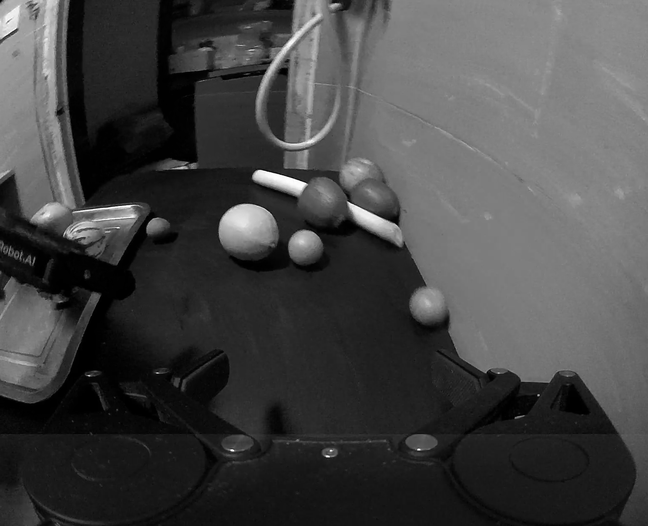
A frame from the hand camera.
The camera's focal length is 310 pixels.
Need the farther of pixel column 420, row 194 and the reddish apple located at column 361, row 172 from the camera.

The reddish apple located at column 361, row 172.

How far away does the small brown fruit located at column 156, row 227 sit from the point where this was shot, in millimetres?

312 mm.

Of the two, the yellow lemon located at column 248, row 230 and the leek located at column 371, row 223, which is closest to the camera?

The yellow lemon.

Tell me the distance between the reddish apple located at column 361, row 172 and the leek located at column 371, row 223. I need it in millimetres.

103 mm.

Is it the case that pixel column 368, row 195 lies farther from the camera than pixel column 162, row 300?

Yep.

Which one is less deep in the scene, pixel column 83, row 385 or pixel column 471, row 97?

Pixel column 83, row 385.

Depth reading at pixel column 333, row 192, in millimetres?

346 mm.

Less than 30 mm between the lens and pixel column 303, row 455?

Nope.

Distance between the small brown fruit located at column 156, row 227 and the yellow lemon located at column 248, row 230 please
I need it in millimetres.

123 mm.

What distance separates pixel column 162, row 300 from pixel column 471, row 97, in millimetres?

319 mm.

